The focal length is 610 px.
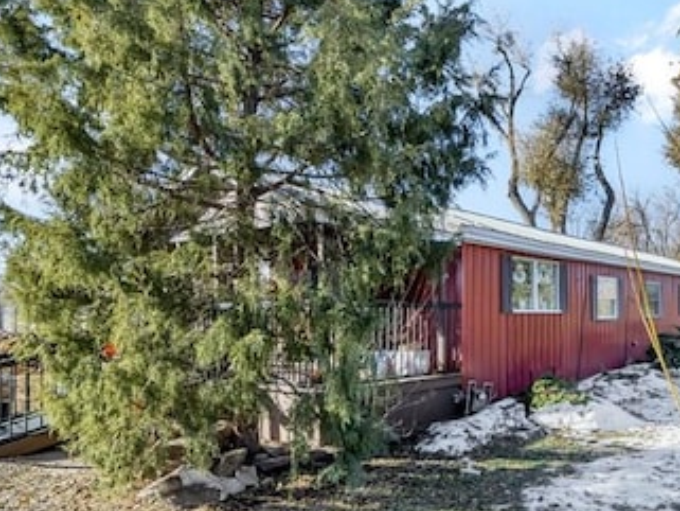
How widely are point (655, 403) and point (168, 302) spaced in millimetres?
7711

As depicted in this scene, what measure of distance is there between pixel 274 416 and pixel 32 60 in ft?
11.5

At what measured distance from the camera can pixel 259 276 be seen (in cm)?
564

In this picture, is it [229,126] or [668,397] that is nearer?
[229,126]

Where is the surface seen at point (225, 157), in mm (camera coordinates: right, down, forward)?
(-890, -784, 5503)

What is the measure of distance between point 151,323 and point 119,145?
1.42 meters

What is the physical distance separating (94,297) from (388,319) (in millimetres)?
3579

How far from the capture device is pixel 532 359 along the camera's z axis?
31.5 feet

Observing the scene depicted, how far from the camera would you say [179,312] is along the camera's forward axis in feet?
18.2

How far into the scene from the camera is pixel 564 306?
10.5m

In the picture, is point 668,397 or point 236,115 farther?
point 668,397

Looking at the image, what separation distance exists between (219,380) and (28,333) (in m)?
1.74

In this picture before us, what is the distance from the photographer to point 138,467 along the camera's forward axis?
5.44 metres

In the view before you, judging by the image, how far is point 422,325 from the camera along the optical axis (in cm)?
834

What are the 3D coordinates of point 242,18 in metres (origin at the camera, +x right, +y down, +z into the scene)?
(-0.76, -2.01, 5.79)

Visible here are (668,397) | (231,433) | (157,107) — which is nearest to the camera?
(157,107)

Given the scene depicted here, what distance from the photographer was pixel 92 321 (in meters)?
5.67

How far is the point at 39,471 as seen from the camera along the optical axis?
7189 millimetres

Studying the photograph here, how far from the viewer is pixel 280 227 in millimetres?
5744

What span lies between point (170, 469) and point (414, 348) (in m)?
3.38

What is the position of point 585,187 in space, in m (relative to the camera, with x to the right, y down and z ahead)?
(9.87, -2.78, 23.31)

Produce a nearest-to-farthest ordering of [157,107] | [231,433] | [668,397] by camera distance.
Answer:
[157,107]
[231,433]
[668,397]
